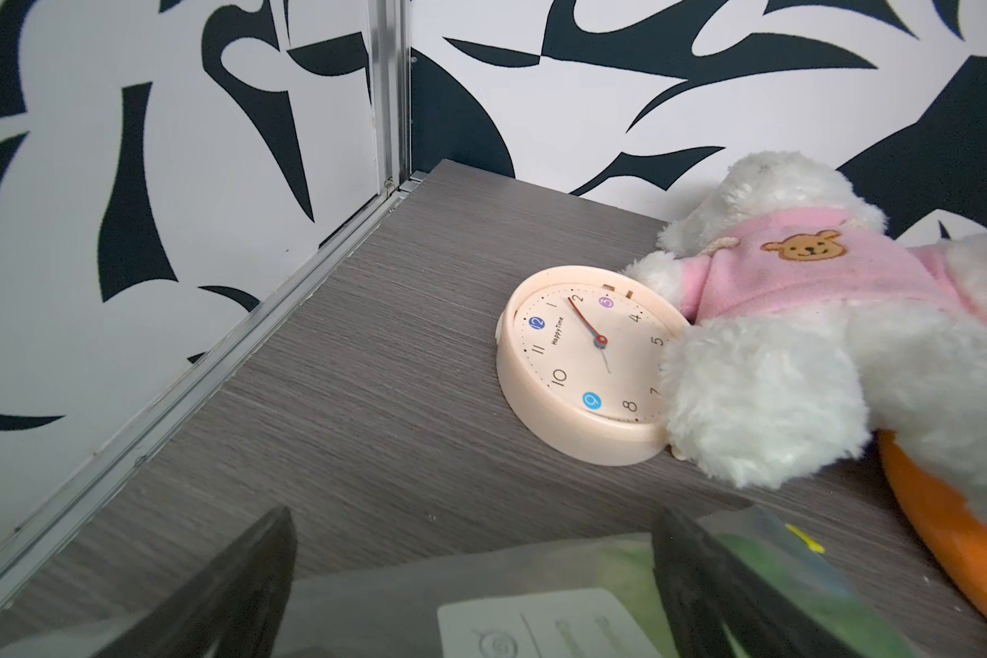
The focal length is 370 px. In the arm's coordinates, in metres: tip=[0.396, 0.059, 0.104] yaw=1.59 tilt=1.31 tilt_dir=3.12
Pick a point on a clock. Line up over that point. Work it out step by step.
Clock: at (587, 362)
Spot straight below the gripper: (443, 611)
Error right in the image ≈ 0.073 m
Error up in the image ≈ 0.100 m
Image right, in the arm's axes = (cos(yaw), sin(yaw)) = (cos(1.59), sin(1.59)) = (-0.019, 1.000)
Image up, in the arm's axes = (-sin(yaw), cos(yaw)) = (-1.000, -0.019)
Move = error right × image right + error up × image up = 0.073 × (-0.019, 1.000) + 0.100 × (-1.000, -0.019) = (-0.101, 0.071) m
Goal = tip + move = (0.396, 0.059) + (-0.101, 0.071) = (0.295, 0.130) m
Length of the move = √((-0.101)² + 0.071²) = 0.123 m
Lined up already (within 0.02 m)? 0.123 ≥ 0.02, so no
